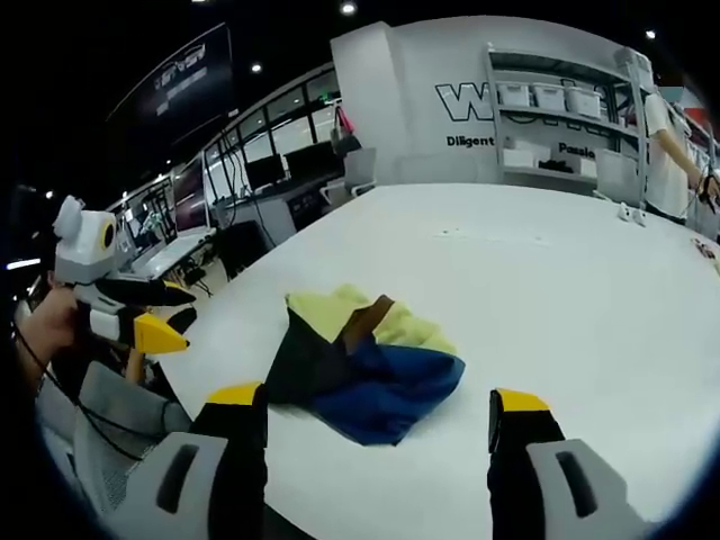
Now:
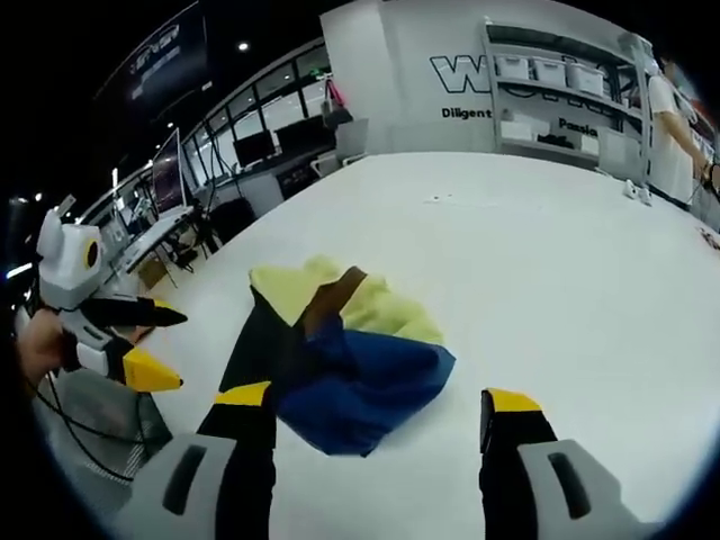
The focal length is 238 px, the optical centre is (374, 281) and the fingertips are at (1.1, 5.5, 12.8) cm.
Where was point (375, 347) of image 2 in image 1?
[404, 356]
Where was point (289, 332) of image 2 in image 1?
[329, 347]
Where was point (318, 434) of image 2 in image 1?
[356, 429]
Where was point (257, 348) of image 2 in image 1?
[295, 360]
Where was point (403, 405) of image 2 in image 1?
[427, 400]
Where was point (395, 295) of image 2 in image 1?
[417, 318]
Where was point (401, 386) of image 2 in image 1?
[425, 385]
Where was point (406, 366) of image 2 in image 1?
[428, 370]
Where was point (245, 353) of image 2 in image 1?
[284, 365]
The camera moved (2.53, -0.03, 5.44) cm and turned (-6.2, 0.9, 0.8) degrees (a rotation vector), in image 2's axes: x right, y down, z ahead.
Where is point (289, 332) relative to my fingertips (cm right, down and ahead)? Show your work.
In image 1: (329, 347)
Lens distortion: too large to triangulate
Depth ~ 20.7 cm
Right of the camera ~ -7.9 cm
Down from the camera ~ 4.8 cm
Offset = (right, down, depth) - fingertips = (-7.9, 4.8, 20.7) - (1.1, 5.5, 12.8) = (-9.0, -0.7, 7.9) cm
Would the fingertips close on that exact spot? no
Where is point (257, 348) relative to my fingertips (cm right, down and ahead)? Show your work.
In image 1: (295, 360)
Lens distortion: too large to triangulate
Depth ~ 21.4 cm
Right of the camera ~ -12.0 cm
Down from the camera ~ 6.8 cm
Offset = (right, down, depth) - fingertips = (-12.0, 6.8, 21.4) - (1.1, 5.5, 12.8) = (-13.1, 1.3, 8.6) cm
Would the fingertips close on that exact spot? no
